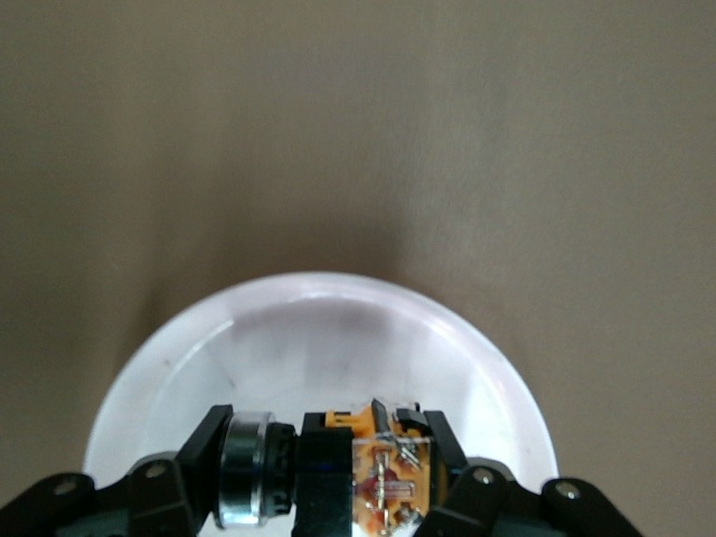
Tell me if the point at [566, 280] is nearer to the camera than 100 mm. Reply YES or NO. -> NO.
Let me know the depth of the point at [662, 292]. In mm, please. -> 178 mm.
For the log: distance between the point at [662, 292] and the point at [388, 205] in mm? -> 119 mm.
